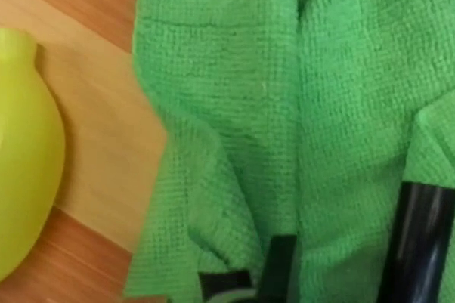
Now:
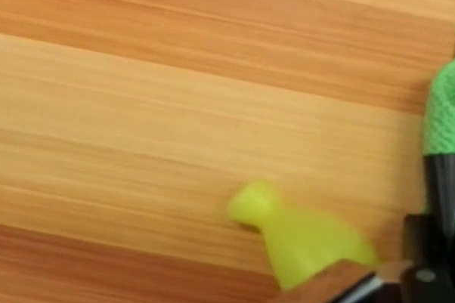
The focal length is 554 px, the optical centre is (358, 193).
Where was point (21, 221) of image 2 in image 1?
out of view
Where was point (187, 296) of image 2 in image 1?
out of view
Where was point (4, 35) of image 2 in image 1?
out of view
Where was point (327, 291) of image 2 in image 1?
on the gripper
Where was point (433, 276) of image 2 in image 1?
on the gripper
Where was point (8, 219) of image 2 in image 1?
out of view
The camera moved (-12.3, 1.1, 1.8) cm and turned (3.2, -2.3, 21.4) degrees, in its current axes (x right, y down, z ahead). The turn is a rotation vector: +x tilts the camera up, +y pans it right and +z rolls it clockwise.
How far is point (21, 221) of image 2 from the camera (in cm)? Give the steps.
Same point in image 1: out of view, so can't triangulate
Depth by eye ≈ 18.6 cm
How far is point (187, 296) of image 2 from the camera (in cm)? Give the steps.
Same point in image 1: out of view, so can't triangulate
Depth by eye ≈ 18.7 cm
